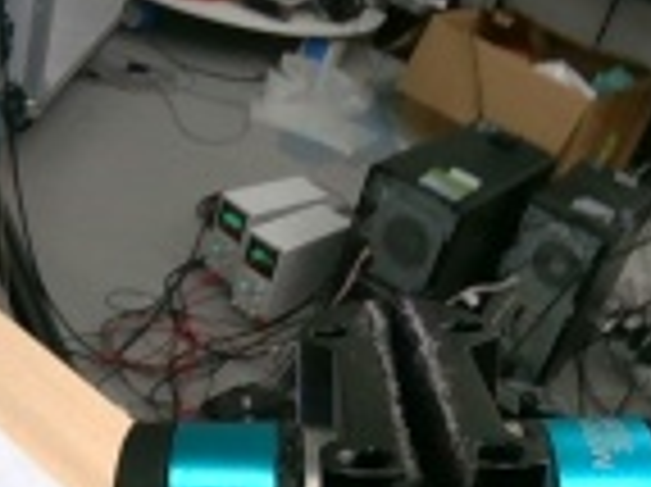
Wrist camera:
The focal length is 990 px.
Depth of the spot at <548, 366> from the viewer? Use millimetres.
Approx. 1709 millimetres
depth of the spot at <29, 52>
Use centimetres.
Approx. 188.7 centimetres
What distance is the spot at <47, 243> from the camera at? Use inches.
Approx. 71.6 inches
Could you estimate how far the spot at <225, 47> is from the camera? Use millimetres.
Approx. 2928 millimetres
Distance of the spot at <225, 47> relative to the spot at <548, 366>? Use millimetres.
Approx. 1594 millimetres
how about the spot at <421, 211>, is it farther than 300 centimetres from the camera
No
